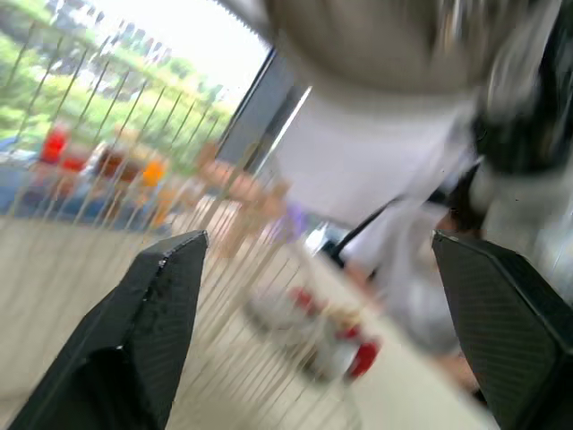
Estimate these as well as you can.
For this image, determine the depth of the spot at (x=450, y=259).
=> Roughly 9.3cm from the viewpoint.
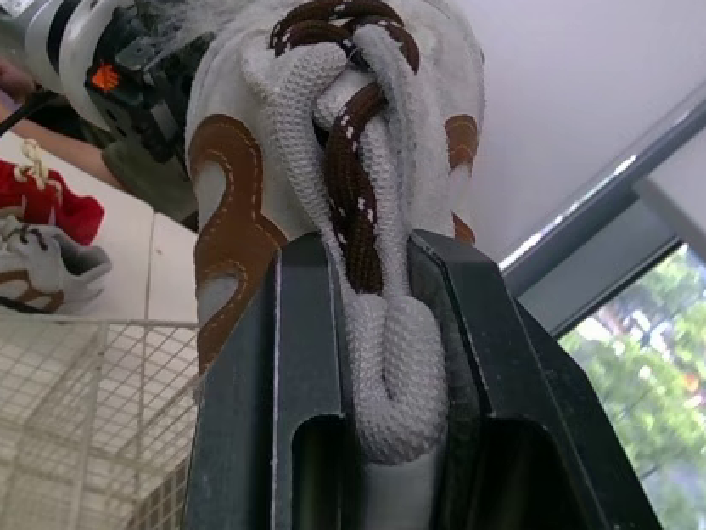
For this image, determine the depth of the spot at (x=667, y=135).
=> Roughly 89.3cm from the viewpoint.
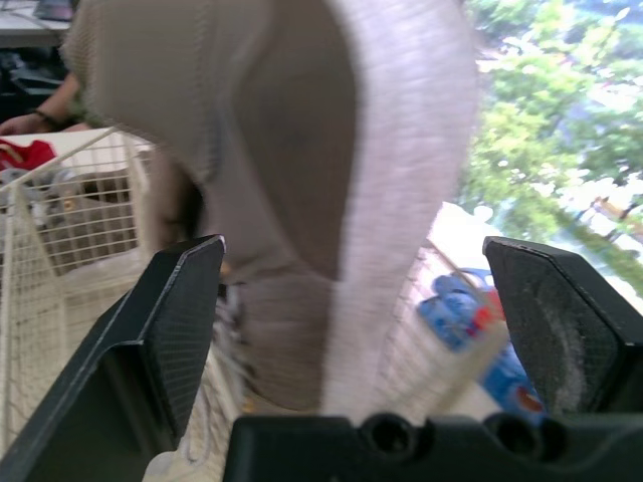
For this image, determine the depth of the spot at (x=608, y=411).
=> Roughly 6.3cm from the viewpoint.
